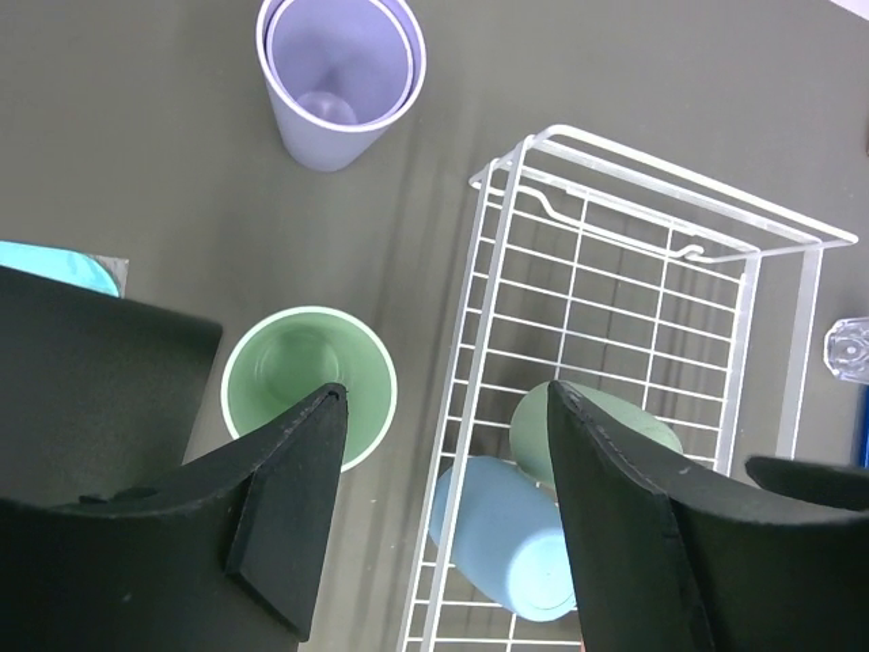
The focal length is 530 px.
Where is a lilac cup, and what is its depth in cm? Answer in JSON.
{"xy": [340, 75], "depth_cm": 36.0}
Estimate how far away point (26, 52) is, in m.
0.34
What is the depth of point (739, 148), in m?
0.51
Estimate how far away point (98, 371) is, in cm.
34.4
